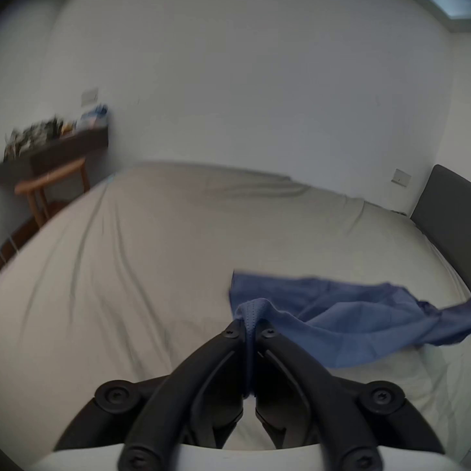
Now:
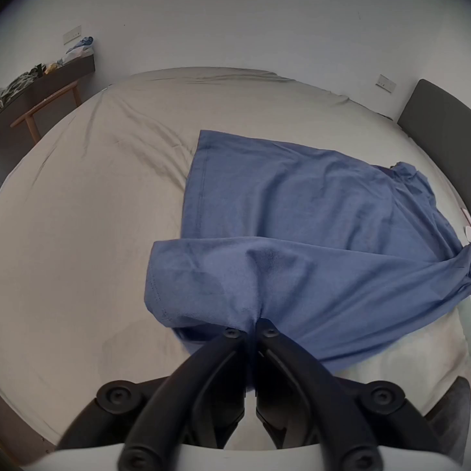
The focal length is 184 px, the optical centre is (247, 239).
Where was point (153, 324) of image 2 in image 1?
out of view
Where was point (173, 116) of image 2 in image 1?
[163, 291]
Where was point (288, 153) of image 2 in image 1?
hidden
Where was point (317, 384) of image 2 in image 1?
on the gripper
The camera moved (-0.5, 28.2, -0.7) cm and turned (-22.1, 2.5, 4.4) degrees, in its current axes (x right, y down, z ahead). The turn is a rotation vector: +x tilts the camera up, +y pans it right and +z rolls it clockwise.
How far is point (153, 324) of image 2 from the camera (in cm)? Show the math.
Match in image 1: out of view, so can't triangulate
Estimated depth ≈ 15.2 cm
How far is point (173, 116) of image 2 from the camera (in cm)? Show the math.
Match in image 1: (163, 291)
Lens distortion: too large to triangulate
Estimated depth ≈ 35.9 cm
